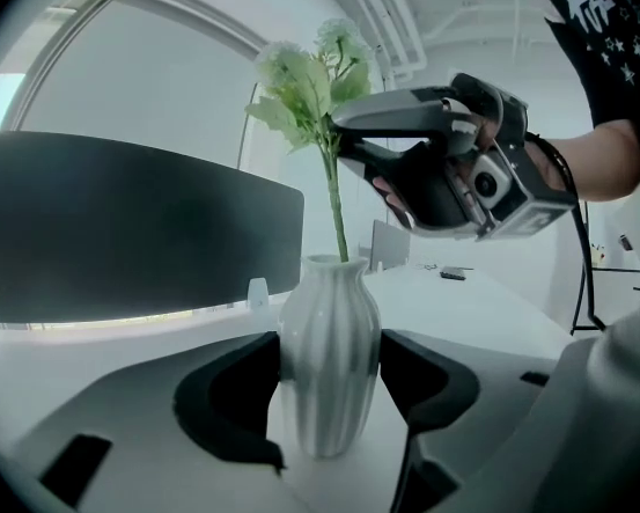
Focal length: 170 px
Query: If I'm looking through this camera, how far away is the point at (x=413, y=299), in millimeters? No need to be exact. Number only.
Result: 412
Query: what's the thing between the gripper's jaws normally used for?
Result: it's a vase, normally used for holding flowers.
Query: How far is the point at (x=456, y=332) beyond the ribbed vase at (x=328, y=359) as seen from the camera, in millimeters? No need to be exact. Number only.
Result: 162
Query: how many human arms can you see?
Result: there's one arm, coming in from the right.
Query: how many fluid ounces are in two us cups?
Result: 16 fluid ounces
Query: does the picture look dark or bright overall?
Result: it looks bright overall, with lots of pale white surfaces.
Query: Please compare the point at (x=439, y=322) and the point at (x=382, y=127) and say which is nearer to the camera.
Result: point at (x=382, y=127)
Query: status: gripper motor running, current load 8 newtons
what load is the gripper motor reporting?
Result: it's reporting a load of 8 newtons.
